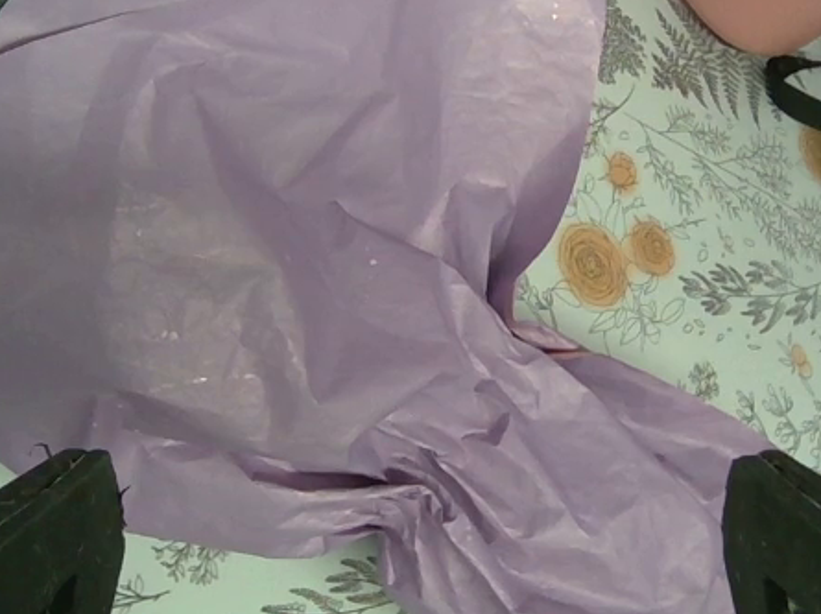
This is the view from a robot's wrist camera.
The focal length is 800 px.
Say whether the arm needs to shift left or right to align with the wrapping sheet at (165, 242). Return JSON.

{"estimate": "left"}

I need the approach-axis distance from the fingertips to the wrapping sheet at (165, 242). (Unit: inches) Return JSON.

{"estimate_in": 3.0}

